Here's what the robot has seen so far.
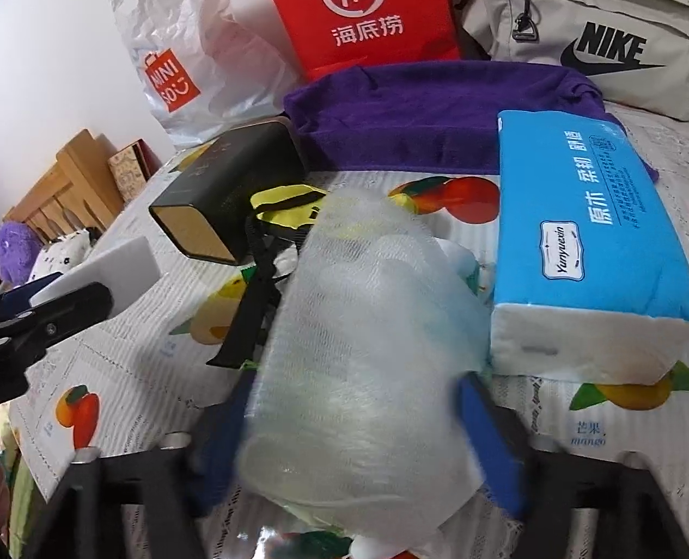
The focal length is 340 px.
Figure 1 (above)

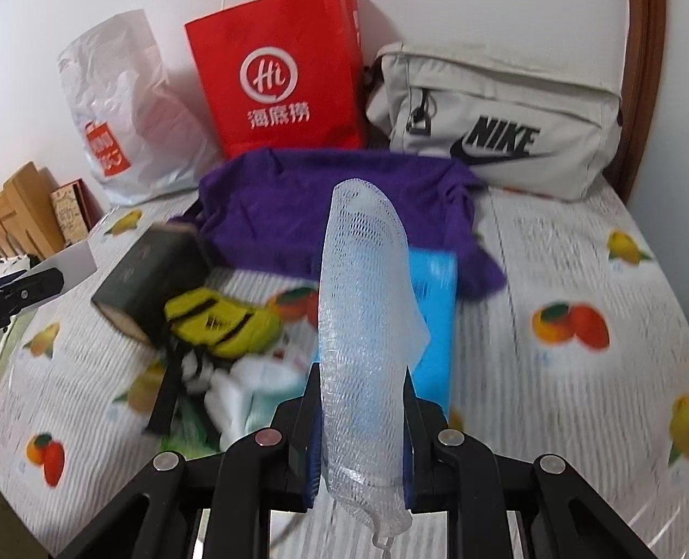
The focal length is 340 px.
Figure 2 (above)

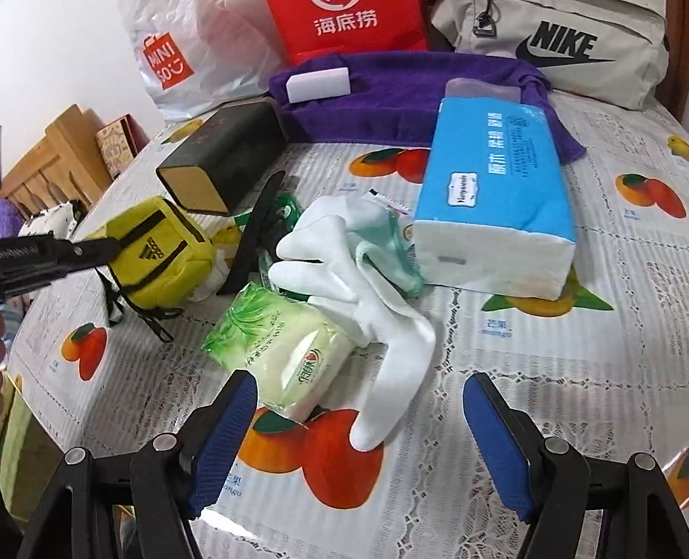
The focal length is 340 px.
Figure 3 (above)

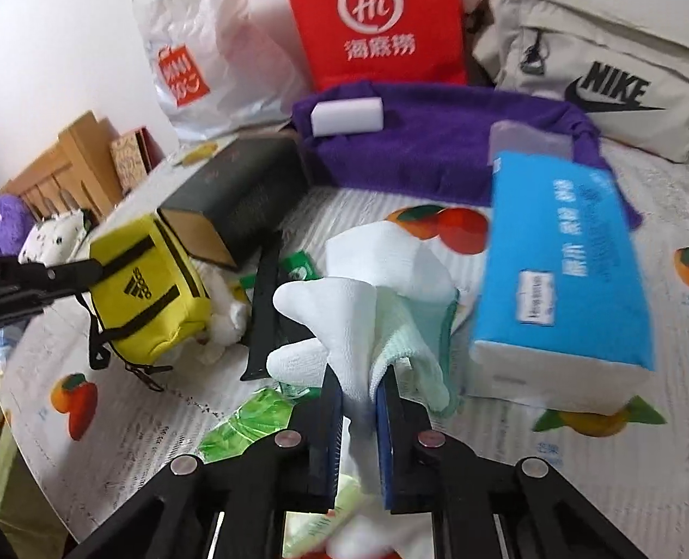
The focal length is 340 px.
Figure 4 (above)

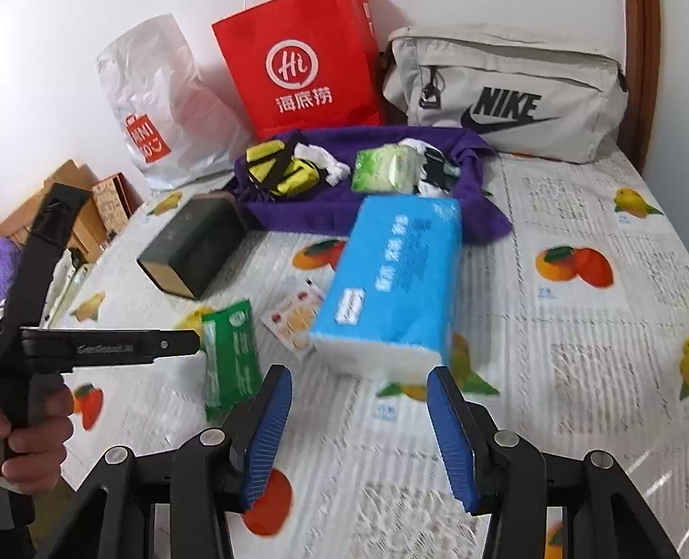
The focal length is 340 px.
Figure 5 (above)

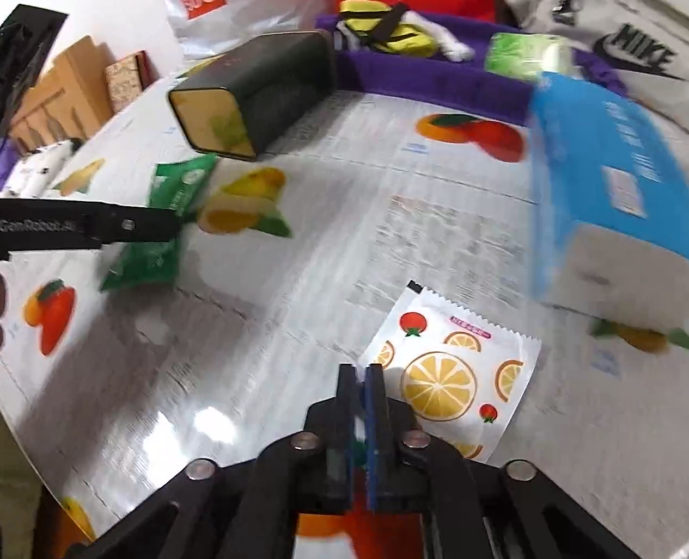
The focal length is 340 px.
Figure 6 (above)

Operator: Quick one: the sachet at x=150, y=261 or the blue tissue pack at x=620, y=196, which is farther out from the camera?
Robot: sachet
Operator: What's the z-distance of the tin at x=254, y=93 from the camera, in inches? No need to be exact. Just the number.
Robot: 8
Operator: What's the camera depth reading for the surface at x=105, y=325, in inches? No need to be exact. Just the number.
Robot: 6
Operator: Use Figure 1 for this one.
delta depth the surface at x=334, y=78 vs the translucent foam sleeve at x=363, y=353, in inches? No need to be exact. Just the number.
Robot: 12
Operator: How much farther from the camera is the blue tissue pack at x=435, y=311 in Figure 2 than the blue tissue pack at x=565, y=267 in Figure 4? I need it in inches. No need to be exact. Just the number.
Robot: 3
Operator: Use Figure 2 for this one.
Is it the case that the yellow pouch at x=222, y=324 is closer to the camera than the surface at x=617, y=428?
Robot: No.
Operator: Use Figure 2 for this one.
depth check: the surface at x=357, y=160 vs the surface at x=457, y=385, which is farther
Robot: surface at x=357, y=160
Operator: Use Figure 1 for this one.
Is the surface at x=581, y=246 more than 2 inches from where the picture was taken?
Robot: Yes.
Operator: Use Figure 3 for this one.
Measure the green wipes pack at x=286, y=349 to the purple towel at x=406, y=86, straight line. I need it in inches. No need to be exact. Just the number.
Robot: 15
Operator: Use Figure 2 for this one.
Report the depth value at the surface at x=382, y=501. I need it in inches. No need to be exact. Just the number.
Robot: 3
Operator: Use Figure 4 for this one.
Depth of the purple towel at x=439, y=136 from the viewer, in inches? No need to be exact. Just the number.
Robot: 13
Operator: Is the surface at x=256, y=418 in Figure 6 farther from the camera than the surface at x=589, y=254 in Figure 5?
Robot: No.
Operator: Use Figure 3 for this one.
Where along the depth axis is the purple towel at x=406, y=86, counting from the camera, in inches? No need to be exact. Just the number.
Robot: 15
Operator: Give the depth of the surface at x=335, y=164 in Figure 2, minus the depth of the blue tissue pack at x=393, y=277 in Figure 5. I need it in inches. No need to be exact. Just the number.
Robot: 9
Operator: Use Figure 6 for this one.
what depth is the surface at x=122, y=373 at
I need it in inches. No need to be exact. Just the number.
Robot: 6
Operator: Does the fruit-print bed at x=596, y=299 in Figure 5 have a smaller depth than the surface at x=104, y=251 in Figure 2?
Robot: Yes.
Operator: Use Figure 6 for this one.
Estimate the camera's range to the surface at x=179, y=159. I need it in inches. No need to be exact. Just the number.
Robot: 10
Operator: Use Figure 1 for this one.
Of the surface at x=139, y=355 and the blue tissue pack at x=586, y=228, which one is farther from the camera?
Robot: surface at x=139, y=355
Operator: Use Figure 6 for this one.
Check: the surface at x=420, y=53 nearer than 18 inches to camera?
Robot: Yes.
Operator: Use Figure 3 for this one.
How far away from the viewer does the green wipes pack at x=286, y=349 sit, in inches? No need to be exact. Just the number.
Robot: 7
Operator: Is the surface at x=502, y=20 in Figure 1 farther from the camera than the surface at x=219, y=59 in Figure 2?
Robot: No.
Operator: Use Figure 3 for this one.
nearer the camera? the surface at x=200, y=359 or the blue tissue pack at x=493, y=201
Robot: blue tissue pack at x=493, y=201
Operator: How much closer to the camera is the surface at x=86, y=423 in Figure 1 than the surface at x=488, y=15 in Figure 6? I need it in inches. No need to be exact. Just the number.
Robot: 5
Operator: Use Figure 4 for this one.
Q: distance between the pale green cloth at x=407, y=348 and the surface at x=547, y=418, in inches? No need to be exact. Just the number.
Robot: 4
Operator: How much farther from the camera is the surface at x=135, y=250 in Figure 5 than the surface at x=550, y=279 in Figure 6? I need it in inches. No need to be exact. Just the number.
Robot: 14
